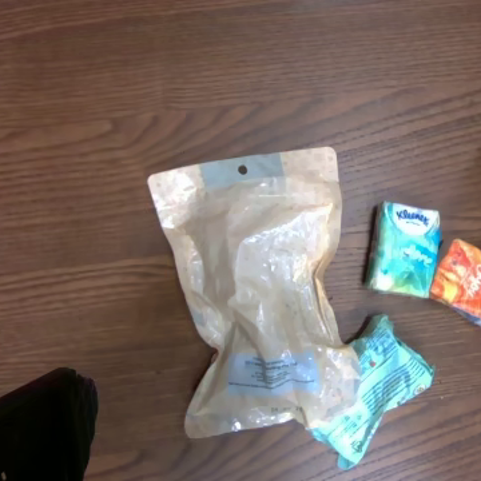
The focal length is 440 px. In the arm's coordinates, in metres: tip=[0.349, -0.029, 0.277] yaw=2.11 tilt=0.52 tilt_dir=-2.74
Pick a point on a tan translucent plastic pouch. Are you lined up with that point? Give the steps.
Tan translucent plastic pouch: pixel (259, 287)
Where the gripper would land: (267, 305)
Gap right in the image ≈ -0.006 m
Gap up in the image ≈ 0.013 m
Image right, in the arm's axes = (cos(yaw), sin(yaw)) = (cos(2.11), sin(2.11)) = (-0.513, 0.858)
Image up, in the arm's axes = (-sin(yaw), cos(yaw)) = (-0.858, -0.513)
Move = gap right * image right + gap up * image up = -0.006 * (-0.513, 0.858) + 0.013 * (-0.858, -0.513) = (-0.008, -0.012) m
Goal = tip + move = (0.349, -0.029) + (-0.008, -0.012) = (0.341, -0.041) m
Length of the move = sqrt((-0.008)^2 + (-0.012)^2) = 0.014 m
Lined up (within 0.02 m)? 0.014 < 0.02, so yes
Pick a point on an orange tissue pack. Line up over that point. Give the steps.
Orange tissue pack: pixel (480, 283)
Where the gripper would land: (267, 305)
Gap right in the image ≈ 0.180 m
Gap up in the image ≈ 0.016 m
Image right, in the arm's axes = (cos(yaw), sin(yaw)) = (cos(2.11), sin(2.11)) = (-0.513, 0.858)
Image up, in the arm's axes = (-sin(yaw), cos(yaw)) = (-0.858, -0.513)
Move = gap right * image right + gap up * image up = 0.180 * (-0.513, 0.858) + 0.016 * (-0.858, -0.513) = (-0.106, 0.146) m
Goal = tip + move = (0.349, -0.029) + (-0.106, 0.146) = (0.243, 0.117) m
Length of the move = sqrt((-0.106)^2 + 0.146^2) = 0.180 m
Lined up before moving (within 0.02 m)? 0.180 >= 0.02, so no
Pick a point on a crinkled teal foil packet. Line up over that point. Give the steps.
Crinkled teal foil packet: pixel (380, 388)
Where the gripper would land: (267, 305)
Gap right in the image ≈ 0.093 m
Gap up in the image ≈ -0.068 m
Image right, in the arm's axes = (cos(yaw), sin(yaw)) = (cos(2.11), sin(2.11)) = (-0.513, 0.858)
Image up, in the arm's axes = (-sin(yaw), cos(yaw)) = (-0.858, -0.513)
Move = gap right * image right + gap up * image up = 0.093 * (-0.513, 0.858) + (-0.068) * (-0.858, -0.513) = (0.011, 0.115) m
Goal = tip + move = (0.349, -0.029) + (0.011, 0.115) = (0.360, 0.086) m
Length of the move = sqrt(0.011^2 + 0.115^2) = 0.116 m
Lined up before moving (within 0.02 m)? 0.116 >= 0.02, so no
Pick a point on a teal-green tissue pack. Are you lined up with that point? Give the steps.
Teal-green tissue pack: pixel (404, 247)
Where the gripper would land: (267, 305)
Gap right in the image ≈ 0.113 m
Gap up in the image ≈ 0.047 m
Image right, in the arm's axes = (cos(yaw), sin(yaw)) = (cos(2.11), sin(2.11)) = (-0.513, 0.858)
Image up, in the arm's axes = (-sin(yaw), cos(yaw)) = (-0.858, -0.513)
Move = gap right * image right + gap up * image up = 0.113 * (-0.513, 0.858) + 0.047 * (-0.858, -0.513) = (-0.098, 0.073) m
Goal = tip + move = (0.349, -0.029) + (-0.098, 0.073) = (0.251, 0.044) m
Length of the move = sqrt((-0.098)^2 + 0.073^2) = 0.122 m
Lined up (within 0.02 m)? 0.122 >= 0.02, so no
